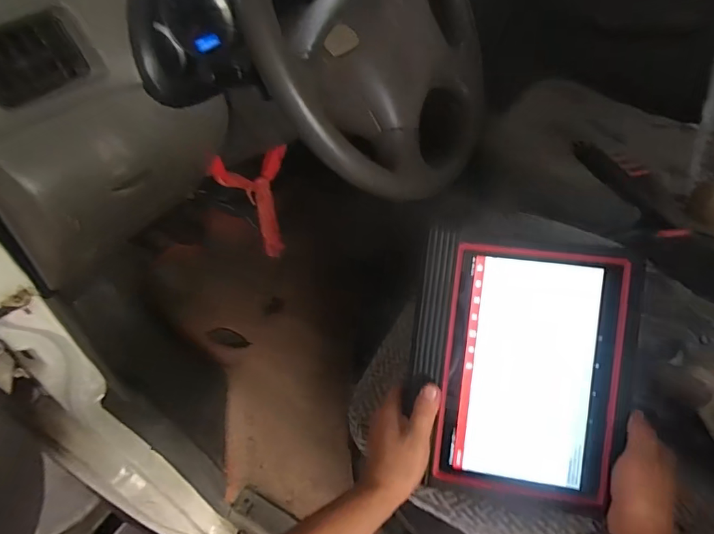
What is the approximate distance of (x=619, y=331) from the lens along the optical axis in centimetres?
45.0

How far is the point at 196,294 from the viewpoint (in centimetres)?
101.5

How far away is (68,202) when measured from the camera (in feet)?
1.497

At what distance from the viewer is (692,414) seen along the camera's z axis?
1.785ft

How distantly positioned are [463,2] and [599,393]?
0.485m

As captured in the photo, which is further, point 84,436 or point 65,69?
point 84,436

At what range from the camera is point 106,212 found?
20.10 inches

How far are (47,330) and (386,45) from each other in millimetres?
550

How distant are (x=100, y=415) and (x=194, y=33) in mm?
588

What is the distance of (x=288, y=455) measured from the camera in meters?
0.904

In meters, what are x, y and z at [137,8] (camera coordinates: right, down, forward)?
(-0.221, -0.260, 0.468)

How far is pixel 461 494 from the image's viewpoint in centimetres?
49.8

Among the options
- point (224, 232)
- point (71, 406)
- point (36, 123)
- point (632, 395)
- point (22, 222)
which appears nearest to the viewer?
point (36, 123)

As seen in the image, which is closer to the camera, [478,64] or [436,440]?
[436,440]

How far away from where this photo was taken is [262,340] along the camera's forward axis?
101.2 cm

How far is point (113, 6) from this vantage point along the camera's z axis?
45.3 centimetres

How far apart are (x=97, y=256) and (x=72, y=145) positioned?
213 millimetres

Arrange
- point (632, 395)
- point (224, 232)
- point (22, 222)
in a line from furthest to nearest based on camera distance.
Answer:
point (224, 232) → point (632, 395) → point (22, 222)

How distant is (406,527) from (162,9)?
722 mm

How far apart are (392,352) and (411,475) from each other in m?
0.191

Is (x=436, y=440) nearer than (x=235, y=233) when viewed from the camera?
Yes

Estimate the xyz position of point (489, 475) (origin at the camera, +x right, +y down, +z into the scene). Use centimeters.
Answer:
(13.5, 21.3, 47.2)

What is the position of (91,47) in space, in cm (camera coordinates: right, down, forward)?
(-25.8, -21.3, 45.1)
